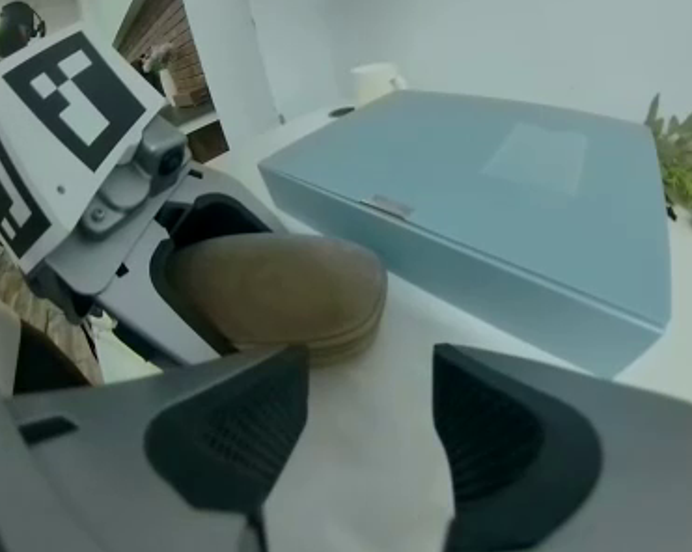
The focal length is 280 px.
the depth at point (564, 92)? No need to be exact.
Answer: 0.33 m
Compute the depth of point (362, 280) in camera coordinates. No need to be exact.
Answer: 0.16 m
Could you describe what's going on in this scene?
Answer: A gripper with dark, textured fingertips is open over a white surface. Just beyond it, a second gripper carrying black-and-white square markers holds a brown, rounded object that looks like the toe of a shoe. A closed blue box sits alongside, with a pale mug and a green plant behind it.
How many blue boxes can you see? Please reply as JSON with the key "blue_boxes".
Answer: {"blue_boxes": 1}
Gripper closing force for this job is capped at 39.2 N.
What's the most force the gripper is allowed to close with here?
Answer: The gripper's closing force is capped at 39.2 N.
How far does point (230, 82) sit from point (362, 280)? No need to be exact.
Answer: 0.80 m
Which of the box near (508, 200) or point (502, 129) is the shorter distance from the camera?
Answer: the box near (508, 200)
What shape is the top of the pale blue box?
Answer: Rectangular with straight edges
